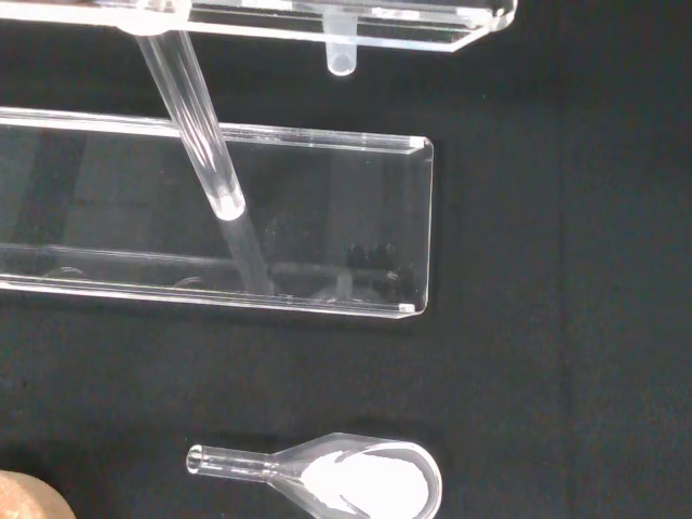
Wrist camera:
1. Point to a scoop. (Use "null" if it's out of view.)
<346, 481>
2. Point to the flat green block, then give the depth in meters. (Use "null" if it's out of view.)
null
